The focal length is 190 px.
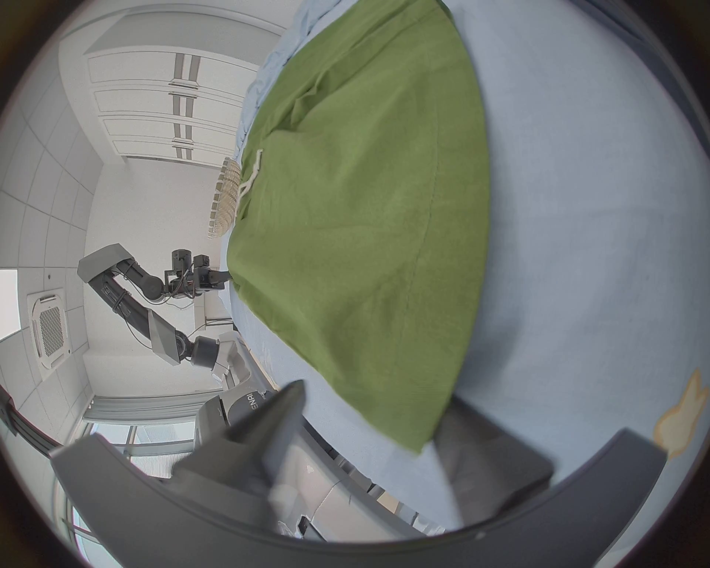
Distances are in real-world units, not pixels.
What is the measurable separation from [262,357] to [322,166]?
0.248 m

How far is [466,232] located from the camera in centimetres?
5.9

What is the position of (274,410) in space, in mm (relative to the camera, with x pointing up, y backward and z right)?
(-52, -67, -33)

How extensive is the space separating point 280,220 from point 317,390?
0.165 meters

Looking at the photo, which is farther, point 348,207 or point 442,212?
point 348,207

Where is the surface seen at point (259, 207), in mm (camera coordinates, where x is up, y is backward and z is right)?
(112, -248, -137)

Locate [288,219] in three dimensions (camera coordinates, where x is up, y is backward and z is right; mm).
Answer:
(63, -174, -63)

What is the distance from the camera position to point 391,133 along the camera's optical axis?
0.295 feet

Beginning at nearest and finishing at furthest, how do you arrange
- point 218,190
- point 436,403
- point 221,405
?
point 436,403, point 221,405, point 218,190

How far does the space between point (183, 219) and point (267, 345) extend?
305.2 cm

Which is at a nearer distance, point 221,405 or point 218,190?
point 221,405

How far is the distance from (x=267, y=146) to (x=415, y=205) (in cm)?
23.9

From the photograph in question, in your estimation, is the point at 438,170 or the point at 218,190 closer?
the point at 438,170

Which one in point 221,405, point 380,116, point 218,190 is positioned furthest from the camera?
point 218,190

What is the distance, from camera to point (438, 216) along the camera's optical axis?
6.7 centimetres

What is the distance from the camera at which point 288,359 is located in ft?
0.583

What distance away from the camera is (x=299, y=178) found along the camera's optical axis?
15.5cm

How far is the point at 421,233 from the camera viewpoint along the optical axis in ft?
0.233

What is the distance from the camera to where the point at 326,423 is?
0.131 m

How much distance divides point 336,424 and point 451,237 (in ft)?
0.462

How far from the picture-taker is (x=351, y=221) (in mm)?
111

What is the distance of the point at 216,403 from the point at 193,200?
9.794ft

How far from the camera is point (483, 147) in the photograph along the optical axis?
0.055 m
